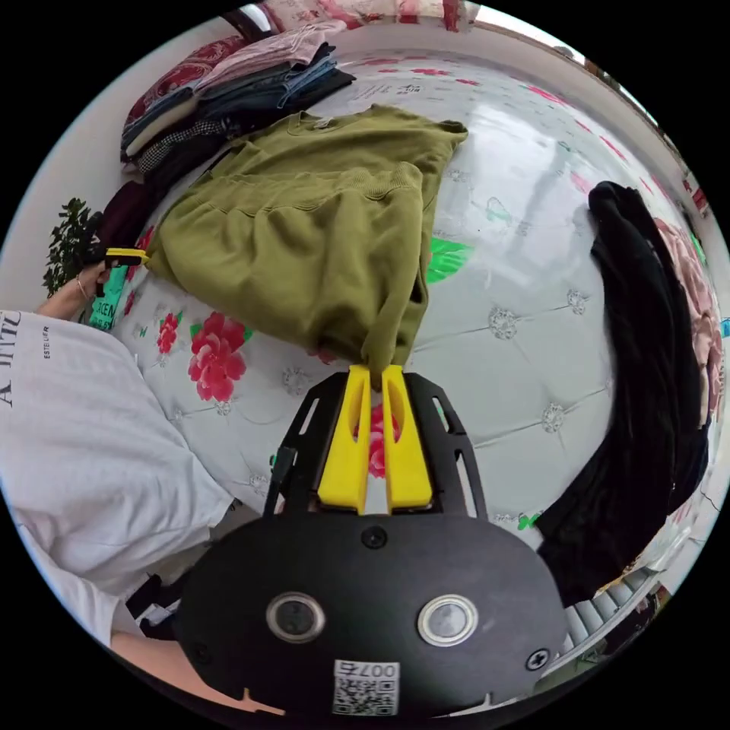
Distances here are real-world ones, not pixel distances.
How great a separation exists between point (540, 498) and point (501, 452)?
0.125 metres

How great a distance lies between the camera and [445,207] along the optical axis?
0.286 m

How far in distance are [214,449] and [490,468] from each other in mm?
485

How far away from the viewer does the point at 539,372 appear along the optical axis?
0.248m

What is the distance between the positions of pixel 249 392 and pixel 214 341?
0.465 feet

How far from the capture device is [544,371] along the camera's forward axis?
9.72 inches

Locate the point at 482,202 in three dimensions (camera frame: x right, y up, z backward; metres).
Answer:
(0.208, 0.300, -0.273)

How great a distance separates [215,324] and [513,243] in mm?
569

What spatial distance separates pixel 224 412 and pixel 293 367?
173 millimetres

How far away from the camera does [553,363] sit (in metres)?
0.244

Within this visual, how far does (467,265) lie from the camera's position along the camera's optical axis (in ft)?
0.902

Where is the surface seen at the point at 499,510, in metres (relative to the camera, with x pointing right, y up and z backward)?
(0.207, -0.213, -0.249)

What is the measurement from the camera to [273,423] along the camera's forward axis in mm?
320

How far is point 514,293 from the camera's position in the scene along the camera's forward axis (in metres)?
0.259

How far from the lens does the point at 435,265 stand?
0.929 feet

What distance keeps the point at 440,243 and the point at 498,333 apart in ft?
0.529

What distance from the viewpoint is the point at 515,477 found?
248mm

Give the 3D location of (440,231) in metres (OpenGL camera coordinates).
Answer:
(0.120, 0.223, -0.285)
